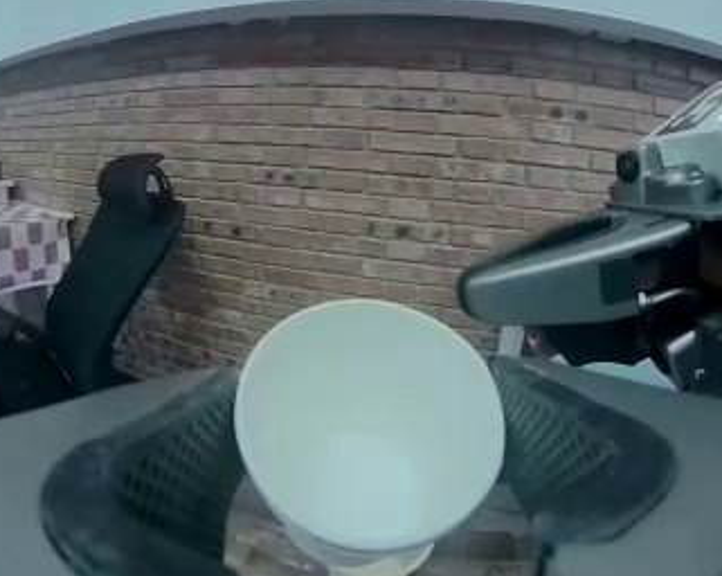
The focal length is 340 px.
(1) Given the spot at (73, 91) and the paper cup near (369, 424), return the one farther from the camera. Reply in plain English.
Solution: My answer is the spot at (73, 91).
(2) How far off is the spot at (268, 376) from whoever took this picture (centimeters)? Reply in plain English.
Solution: Close to 8.9 cm.
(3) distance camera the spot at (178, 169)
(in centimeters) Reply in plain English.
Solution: Somewhere near 99.4 cm.
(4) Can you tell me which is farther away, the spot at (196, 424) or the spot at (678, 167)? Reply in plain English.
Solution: The more distant is the spot at (678, 167).
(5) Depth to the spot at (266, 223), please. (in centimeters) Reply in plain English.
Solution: Approximately 99.0 cm.
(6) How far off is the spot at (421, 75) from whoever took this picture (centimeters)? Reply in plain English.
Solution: 76.5 cm or so.
